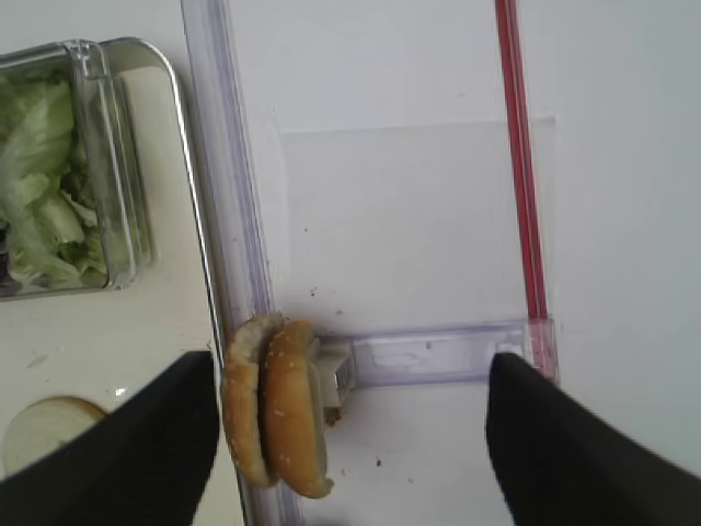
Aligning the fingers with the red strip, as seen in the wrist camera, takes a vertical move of 3 in up.
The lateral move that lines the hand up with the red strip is 3 in to the right.
